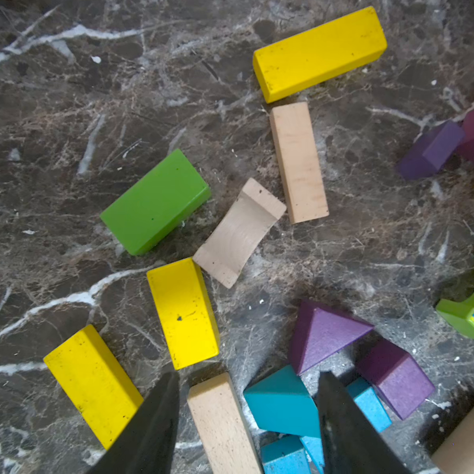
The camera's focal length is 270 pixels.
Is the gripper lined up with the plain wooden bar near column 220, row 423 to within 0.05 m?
Nope.

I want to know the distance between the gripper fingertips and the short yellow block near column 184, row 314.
About 0.075 m straight-line.

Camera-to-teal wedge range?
That's 0.164 m.

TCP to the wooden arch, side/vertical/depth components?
Estimate: 0.005 m left, 0.008 m up and 0.099 m forward.

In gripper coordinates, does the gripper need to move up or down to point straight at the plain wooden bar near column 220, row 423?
In the gripper's frame, the vertical direction toward the plain wooden bar near column 220, row 423 is down.

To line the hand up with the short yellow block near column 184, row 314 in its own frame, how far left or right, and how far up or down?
The in-plane displacement from the gripper axis to the short yellow block near column 184, row 314 amounts to 0.038 m left and 0.023 m down.

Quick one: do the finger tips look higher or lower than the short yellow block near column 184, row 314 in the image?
In the image, the finger tips appear lower than the short yellow block near column 184, row 314.

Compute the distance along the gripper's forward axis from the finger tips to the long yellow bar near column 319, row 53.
Still 0.152 m.

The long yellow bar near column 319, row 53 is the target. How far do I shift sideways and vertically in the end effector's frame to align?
The sideways and vertical offset from the gripper's axis to the long yellow bar near column 319, row 53 is 0.049 m right and 0.110 m up.

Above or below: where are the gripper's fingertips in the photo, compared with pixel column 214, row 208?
The gripper's fingertips appear below pixel column 214, row 208 in the photo.

